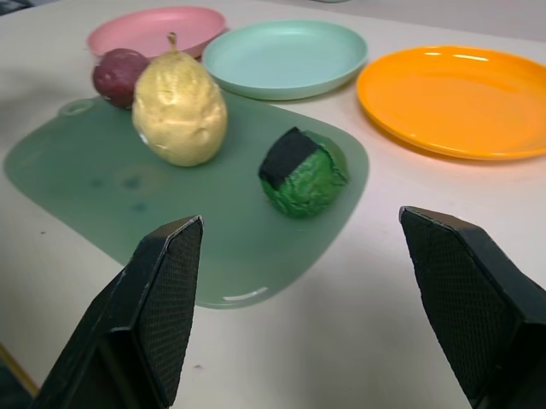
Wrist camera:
Seen from the camera, point (29,244) lies at a depth of 24.0 centimeters.
As for point (462,244) and point (69,204), the farther away is point (69,204).
From the viewpoint of this photo, point (148,379) is 6.1 centimeters away.
The distance from the camera to point (531,174) is 25.9 centimeters.
